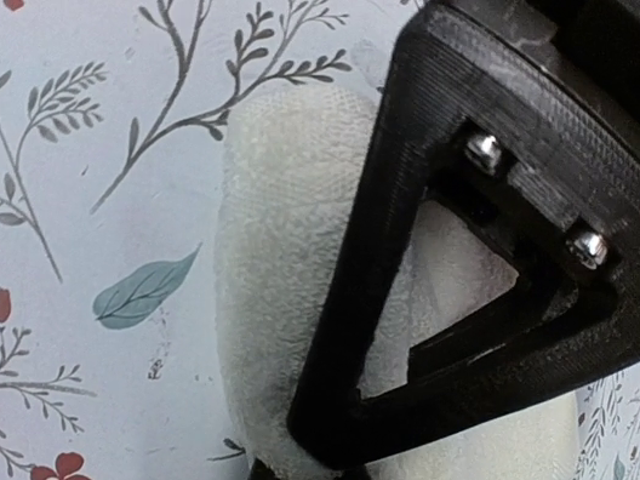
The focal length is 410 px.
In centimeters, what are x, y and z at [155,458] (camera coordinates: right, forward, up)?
(-4.2, 9.1, -5.7)

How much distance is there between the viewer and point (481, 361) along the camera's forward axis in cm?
6.2

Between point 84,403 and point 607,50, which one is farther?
point 84,403

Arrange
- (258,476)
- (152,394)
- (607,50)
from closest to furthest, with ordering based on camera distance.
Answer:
(607,50) < (258,476) < (152,394)

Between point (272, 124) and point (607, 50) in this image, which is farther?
point (272, 124)

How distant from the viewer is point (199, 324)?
100mm

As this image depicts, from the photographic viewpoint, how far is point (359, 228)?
0.06m

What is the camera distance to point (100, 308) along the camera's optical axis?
9.0 cm

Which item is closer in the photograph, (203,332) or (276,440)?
(276,440)

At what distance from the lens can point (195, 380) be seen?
98 mm

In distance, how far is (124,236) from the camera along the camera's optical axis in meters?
0.09

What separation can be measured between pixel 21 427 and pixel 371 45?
0.16m

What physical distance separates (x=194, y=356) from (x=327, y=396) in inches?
1.72

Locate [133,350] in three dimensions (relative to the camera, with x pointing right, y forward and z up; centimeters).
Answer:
(-4.6, 9.2, -2.7)

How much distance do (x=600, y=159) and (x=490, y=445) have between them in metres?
0.11

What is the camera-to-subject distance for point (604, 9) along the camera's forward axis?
36 millimetres

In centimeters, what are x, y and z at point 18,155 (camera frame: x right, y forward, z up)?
(-7.6, 8.4, 2.2)

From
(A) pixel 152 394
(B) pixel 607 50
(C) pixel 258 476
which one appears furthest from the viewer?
(A) pixel 152 394

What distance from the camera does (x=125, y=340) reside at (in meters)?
0.09

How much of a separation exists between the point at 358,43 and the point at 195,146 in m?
0.07

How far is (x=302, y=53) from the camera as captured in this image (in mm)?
120

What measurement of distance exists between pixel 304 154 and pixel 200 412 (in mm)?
69

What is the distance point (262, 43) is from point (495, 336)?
0.343 ft
